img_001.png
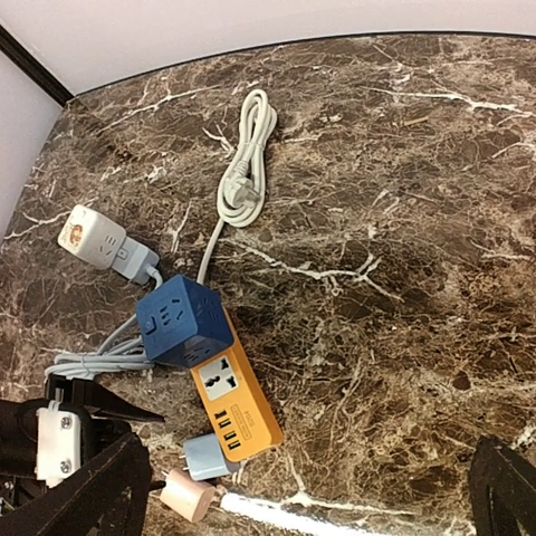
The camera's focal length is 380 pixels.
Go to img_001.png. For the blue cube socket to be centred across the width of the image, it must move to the right.
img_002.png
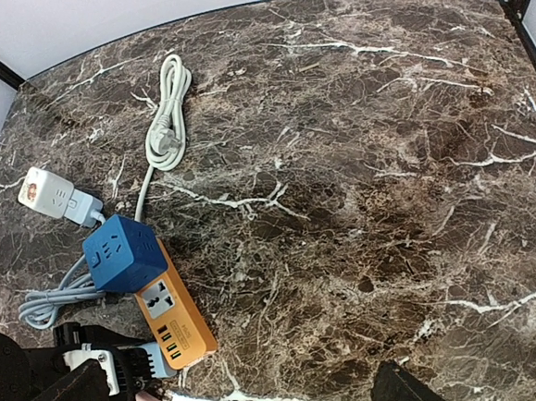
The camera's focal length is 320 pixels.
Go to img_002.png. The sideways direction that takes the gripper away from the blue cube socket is right.
